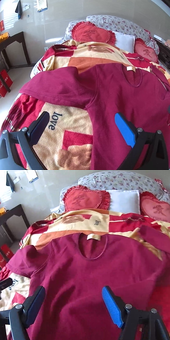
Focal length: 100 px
Quick one: depth of the white pillow near (125, 200)? Answer: 63.3 cm
Which of the spot at pixel (73, 224) and the spot at pixel (91, 199) is at the greater distance from the camera? Answer: The spot at pixel (91, 199)
From the camera's viewpoint, is the spot at pixel (44, 209) closer in than the spot at pixel (105, 268)? (yes/no) Answer: No
What distance separates the spot at pixel (12, 249) from the camera? Answer: 169.2 cm
